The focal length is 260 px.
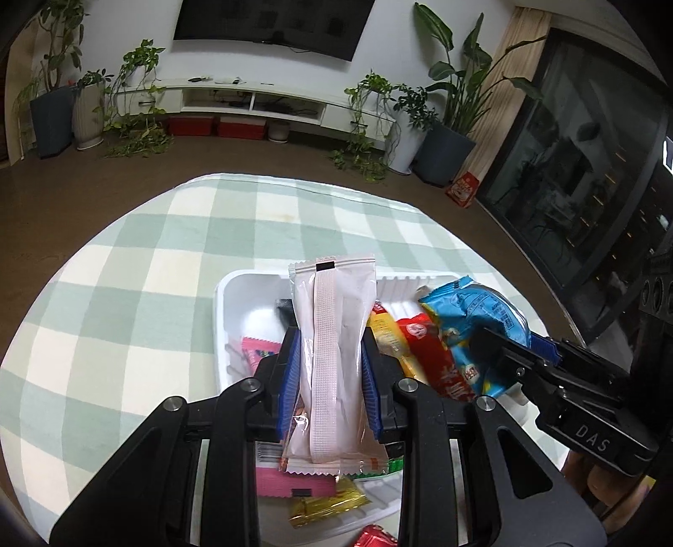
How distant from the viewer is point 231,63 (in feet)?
4.56

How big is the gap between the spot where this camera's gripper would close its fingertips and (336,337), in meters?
0.01

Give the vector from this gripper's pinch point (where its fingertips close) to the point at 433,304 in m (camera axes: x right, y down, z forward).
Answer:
(0.071, -0.012, 0.034)

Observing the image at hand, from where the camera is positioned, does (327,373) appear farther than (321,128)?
No

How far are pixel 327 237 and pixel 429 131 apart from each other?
204.3 cm

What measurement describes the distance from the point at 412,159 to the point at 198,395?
225.6cm

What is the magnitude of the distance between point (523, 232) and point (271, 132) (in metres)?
2.55

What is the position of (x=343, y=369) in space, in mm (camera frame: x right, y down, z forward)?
(6, 45, 111)

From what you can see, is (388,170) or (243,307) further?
(388,170)

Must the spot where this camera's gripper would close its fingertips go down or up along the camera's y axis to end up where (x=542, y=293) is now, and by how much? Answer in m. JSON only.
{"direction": "down", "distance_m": 0.161}

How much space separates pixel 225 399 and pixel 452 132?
2.23 m

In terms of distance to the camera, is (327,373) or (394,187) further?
(394,187)

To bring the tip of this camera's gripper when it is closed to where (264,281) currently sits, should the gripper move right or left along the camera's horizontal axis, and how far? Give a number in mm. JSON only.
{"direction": "left", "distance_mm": 55}

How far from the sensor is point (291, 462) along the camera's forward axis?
8.9cm

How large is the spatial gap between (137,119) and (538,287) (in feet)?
10.91

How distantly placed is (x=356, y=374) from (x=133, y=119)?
209.9 cm

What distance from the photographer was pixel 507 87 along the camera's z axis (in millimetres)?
1527

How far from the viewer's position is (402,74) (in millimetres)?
1657

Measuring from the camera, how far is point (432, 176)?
6.650ft

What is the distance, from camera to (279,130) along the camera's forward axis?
5.785ft

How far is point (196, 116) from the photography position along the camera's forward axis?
4.884 feet

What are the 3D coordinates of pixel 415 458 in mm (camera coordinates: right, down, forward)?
(22, 47, 49)

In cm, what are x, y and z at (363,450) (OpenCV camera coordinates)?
(1.4, 7.6, 9.0)

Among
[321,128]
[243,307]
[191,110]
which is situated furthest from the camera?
[321,128]

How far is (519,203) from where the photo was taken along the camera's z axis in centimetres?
214.0

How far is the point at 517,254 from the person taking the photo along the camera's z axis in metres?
1.86

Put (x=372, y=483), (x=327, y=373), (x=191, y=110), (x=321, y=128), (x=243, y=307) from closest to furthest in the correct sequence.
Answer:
(x=327, y=373), (x=372, y=483), (x=243, y=307), (x=191, y=110), (x=321, y=128)
